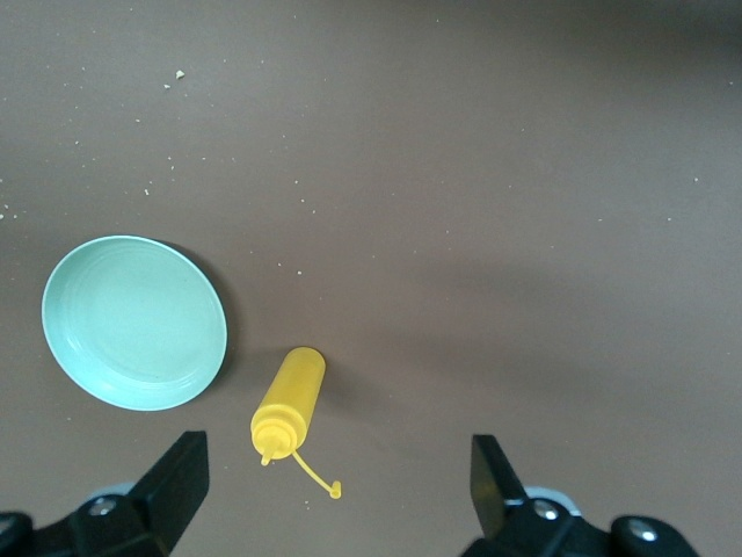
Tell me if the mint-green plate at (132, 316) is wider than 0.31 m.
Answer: Nope.
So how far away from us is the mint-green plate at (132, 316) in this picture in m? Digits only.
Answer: 0.494
